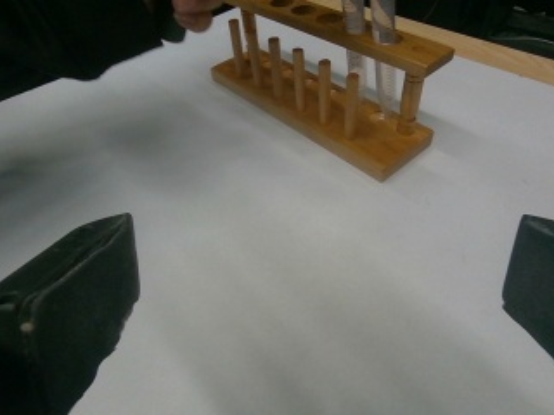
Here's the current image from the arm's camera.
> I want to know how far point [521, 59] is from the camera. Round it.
The camera is 44 cm from point [521, 59].
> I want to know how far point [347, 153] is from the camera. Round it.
The camera is 31 cm from point [347, 153].
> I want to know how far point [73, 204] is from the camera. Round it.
The camera is 31 cm from point [73, 204].
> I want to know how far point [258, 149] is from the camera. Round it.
The camera is 34 cm from point [258, 149].
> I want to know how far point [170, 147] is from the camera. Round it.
The camera is 35 cm from point [170, 147].
